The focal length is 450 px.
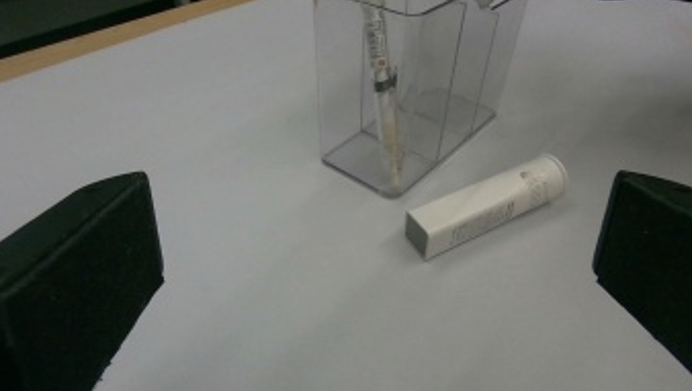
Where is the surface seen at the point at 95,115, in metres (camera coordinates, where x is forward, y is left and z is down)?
(0.321, 0.181, -0.058)

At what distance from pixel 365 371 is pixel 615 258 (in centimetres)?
12.0

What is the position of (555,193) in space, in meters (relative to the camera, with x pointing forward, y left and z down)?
(0.236, -0.112, -0.001)

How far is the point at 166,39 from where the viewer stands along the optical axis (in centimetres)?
42.1

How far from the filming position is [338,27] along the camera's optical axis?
0.210m

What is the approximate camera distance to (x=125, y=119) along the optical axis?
0.317m

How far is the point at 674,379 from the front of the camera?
6.76 inches

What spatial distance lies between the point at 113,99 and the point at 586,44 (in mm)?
413

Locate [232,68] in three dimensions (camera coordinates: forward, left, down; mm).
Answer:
(378, 96, -107)

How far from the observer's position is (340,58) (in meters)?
0.219

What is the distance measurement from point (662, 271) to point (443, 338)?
0.126 meters

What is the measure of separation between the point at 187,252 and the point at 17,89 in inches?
9.63

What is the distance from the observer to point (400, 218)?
9.48 inches

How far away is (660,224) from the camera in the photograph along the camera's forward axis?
70 millimetres

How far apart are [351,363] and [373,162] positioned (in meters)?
0.109

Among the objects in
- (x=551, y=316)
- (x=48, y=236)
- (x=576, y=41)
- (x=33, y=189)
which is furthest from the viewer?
(x=576, y=41)

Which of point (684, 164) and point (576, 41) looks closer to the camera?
point (684, 164)

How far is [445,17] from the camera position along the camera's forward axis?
0.651ft

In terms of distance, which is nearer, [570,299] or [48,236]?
[48,236]

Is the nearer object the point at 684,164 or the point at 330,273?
the point at 330,273

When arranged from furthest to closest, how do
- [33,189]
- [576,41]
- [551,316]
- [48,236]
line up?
[576,41] > [33,189] > [551,316] > [48,236]

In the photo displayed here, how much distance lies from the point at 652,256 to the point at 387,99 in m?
0.155

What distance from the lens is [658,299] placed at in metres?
0.071
